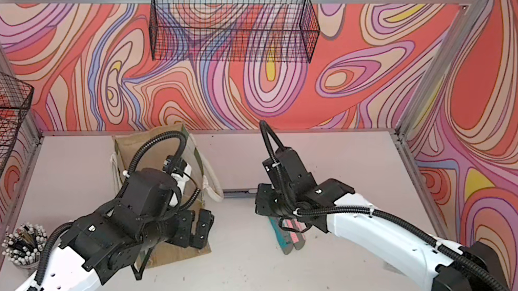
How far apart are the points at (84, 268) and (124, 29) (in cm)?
72.0
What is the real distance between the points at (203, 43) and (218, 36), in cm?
4.7
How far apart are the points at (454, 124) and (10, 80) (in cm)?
110.5
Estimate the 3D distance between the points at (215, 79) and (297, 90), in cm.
25.2
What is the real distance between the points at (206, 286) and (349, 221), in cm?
44.9
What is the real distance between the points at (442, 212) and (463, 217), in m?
0.10
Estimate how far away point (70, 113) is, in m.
1.21
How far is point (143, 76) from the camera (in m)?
1.11
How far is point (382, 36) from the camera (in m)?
1.02
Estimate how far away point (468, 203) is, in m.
0.97
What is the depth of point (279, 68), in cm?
110.0
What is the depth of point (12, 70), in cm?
106.5
